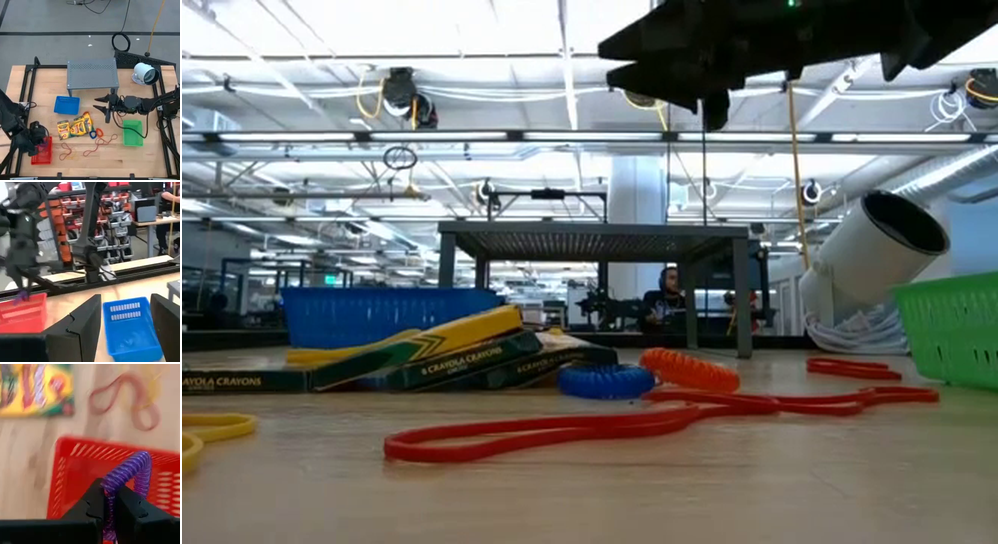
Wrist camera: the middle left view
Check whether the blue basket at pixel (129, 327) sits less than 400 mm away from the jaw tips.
yes

